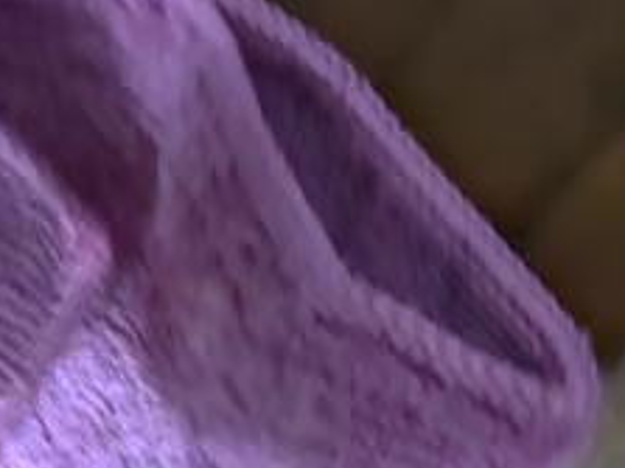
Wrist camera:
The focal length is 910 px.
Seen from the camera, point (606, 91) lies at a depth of 10 cm.
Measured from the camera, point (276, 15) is 12 cm away.
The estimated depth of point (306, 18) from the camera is 12 cm.
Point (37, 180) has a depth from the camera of 12 cm.
